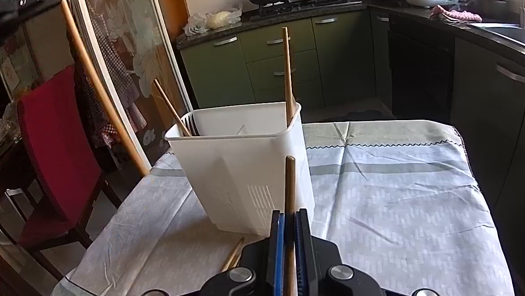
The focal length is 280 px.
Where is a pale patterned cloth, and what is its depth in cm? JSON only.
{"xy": [399, 208], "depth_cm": 33.4}
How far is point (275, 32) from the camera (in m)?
1.629
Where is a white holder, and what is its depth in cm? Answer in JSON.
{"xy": [242, 167], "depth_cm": 27.2}
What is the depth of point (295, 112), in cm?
26.1
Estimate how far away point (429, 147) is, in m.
0.420
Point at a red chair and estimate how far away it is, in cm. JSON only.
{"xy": [54, 154], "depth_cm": 80.6}
